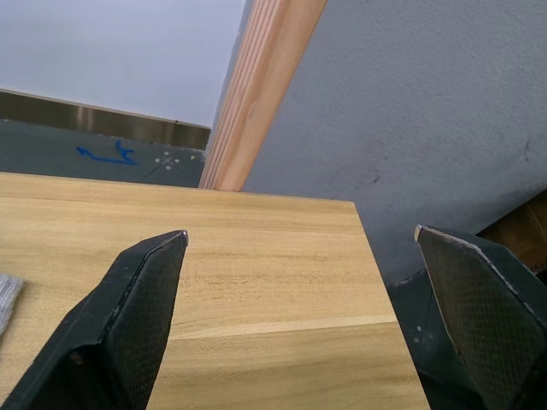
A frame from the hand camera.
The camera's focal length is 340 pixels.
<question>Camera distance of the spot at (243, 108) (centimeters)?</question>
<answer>21.3cm</answer>
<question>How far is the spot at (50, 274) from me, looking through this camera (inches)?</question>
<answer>6.3in</answer>
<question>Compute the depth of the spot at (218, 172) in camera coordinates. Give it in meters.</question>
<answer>0.234m</answer>
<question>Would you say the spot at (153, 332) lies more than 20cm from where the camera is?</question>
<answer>no</answer>
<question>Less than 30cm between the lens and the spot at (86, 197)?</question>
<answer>yes</answer>
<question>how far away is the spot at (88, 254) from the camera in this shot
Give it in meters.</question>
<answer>0.173m</answer>
